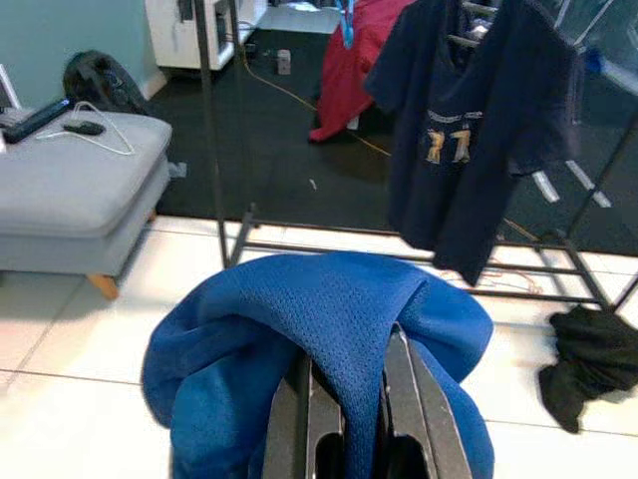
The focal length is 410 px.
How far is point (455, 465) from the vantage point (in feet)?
0.219

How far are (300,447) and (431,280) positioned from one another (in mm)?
71

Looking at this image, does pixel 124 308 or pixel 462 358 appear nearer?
pixel 462 358

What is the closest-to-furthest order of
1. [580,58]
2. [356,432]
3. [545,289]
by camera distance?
1. [356,432]
2. [580,58]
3. [545,289]

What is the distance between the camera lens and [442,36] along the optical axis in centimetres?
66.1

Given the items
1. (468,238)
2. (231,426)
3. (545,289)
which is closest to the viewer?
(231,426)

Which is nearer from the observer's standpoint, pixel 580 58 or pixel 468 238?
pixel 580 58

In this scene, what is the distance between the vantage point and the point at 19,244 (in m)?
0.891

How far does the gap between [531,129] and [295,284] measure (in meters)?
0.625

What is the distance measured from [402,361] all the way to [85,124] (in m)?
1.220

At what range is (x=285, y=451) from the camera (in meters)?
0.067

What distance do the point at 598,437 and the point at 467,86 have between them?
2.612ft

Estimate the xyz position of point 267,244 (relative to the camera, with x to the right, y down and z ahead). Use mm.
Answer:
(-162, 20, 1232)

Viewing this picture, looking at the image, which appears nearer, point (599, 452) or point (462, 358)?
point (462, 358)

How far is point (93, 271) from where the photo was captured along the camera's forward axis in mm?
962

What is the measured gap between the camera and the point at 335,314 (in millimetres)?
85

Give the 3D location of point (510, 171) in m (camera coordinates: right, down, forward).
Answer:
(0.297, -0.105, 0.632)

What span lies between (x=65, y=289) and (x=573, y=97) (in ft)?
4.048

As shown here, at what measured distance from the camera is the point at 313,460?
0.069 meters

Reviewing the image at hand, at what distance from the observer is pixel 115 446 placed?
81.5 cm

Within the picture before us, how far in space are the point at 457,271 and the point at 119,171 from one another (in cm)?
80.3

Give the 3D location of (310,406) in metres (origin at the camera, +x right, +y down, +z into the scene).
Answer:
(-0.002, 0.030, 0.072)

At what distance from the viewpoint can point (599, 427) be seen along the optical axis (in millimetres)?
885
